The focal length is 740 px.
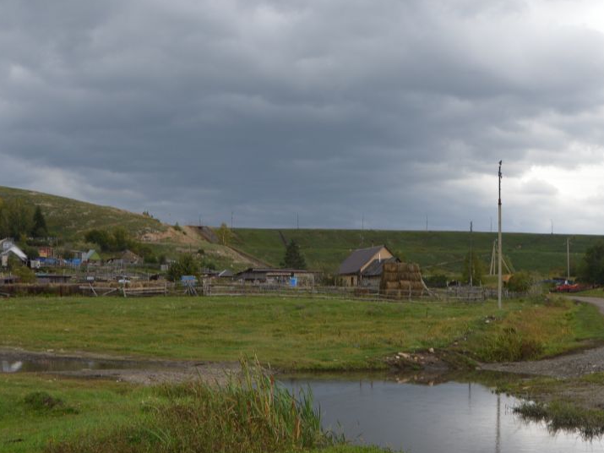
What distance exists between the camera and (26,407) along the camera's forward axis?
53.3 feet

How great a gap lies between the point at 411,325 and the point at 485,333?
6.76 meters

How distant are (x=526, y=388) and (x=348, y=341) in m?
12.5

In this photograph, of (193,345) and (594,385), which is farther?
(193,345)

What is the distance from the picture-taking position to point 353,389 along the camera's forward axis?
23.7m

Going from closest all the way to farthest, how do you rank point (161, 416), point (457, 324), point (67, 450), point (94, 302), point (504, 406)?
point (67, 450), point (161, 416), point (504, 406), point (457, 324), point (94, 302)

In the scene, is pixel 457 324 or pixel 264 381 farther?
pixel 457 324

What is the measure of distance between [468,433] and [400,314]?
113 ft

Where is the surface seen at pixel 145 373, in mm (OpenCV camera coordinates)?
(-5538, 5211, 25652)

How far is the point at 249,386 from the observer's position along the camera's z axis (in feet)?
43.6

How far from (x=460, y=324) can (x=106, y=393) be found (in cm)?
2533

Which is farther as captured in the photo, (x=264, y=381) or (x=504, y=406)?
(x=504, y=406)

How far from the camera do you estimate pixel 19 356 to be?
30.6m

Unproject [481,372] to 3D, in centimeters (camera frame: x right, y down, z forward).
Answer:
(683, 559, 2782)

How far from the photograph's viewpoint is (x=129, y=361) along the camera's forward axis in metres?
29.1

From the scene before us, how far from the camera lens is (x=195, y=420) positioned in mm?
11920

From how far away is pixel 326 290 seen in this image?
73.5 meters

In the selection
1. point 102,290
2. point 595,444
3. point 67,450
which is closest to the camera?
point 67,450

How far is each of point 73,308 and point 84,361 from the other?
2487 cm

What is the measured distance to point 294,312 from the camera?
168 ft

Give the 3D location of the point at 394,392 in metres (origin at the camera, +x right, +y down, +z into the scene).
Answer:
(2.94, 5.28, 23.00)

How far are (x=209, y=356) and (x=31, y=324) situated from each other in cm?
1712

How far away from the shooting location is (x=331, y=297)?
68.7 metres
